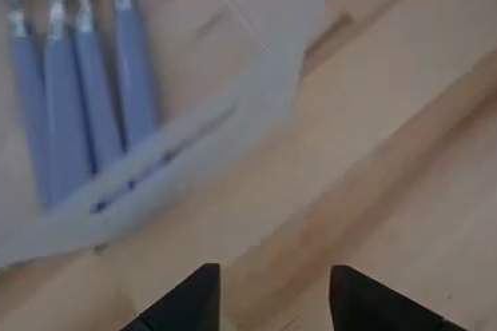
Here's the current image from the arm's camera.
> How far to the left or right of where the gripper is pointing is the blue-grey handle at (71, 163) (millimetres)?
left by 82
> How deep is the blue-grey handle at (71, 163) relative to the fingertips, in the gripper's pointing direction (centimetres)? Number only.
8.1
